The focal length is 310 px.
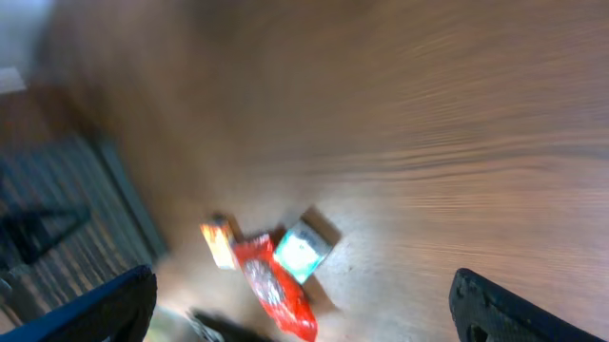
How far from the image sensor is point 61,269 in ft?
1.89

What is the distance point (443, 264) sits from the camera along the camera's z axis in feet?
0.93

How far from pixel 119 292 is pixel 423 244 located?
0.885ft

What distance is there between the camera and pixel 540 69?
7.35 inches

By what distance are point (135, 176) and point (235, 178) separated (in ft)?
1.15

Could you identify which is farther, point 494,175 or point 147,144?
point 147,144

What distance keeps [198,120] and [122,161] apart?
35.5cm

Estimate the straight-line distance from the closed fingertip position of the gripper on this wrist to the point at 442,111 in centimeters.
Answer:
18.9

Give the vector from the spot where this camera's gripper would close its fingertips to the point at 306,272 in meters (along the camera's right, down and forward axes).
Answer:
(0.007, 0.091, 0.284)

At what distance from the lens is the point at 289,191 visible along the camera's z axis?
1.228 ft

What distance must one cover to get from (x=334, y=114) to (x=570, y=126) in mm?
171

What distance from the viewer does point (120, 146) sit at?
64.8cm

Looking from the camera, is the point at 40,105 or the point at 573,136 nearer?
the point at 573,136

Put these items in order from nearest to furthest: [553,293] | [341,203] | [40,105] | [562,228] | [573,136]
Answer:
[573,136] → [562,228] → [553,293] → [341,203] → [40,105]

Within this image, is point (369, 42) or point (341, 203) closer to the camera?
point (369, 42)

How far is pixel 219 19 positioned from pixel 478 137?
0.914 feet

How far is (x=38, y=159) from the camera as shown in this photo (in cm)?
56.6

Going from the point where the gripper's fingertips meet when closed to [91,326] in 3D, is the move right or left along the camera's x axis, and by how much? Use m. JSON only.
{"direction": "left", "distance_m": 0.046}

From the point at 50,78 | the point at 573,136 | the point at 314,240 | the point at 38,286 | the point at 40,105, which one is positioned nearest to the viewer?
the point at 573,136

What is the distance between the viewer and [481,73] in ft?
0.68

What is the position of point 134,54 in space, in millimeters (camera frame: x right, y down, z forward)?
(-254, -175, 465)

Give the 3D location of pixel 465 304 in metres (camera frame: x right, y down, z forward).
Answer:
(0.046, 0.038, 0.087)

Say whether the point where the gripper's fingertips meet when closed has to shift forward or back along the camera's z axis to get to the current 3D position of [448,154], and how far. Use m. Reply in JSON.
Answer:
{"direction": "forward", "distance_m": 0.146}

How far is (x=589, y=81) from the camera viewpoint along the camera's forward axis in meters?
0.18

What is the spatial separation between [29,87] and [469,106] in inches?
44.89

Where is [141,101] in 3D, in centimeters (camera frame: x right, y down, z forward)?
(-26.8, -11.5, 51.3)

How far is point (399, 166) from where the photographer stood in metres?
0.27
